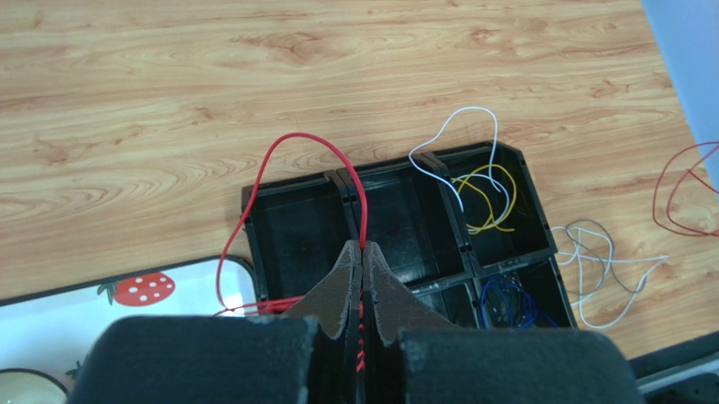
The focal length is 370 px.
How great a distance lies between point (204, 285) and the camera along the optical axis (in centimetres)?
44.6

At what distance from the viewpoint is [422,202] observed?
508 mm

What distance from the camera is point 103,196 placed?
1.480ft

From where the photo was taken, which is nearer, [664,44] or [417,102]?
[417,102]

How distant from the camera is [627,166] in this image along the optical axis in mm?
609

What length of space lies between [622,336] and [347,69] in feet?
1.891

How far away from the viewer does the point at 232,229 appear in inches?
18.56

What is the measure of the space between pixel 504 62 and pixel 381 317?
63.8cm

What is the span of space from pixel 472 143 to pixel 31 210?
0.570 metres

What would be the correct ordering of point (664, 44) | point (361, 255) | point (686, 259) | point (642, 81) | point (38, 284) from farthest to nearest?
point (664, 44), point (642, 81), point (686, 259), point (38, 284), point (361, 255)

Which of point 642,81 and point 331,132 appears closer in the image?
point 331,132

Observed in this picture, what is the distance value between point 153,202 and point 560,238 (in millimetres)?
580

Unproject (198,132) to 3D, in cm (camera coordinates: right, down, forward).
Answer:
(-22.5, -9.8, 49.0)

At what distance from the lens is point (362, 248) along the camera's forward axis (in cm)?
13.6

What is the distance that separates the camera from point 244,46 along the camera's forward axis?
52.8 cm

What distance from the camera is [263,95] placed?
0.518 m

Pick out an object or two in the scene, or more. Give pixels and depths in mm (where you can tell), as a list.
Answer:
- red cable (297, 136)
- black tray (295, 235): 482 mm

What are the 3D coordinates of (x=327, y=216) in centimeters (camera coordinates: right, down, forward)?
(-5.1, 1.5, 49.5)
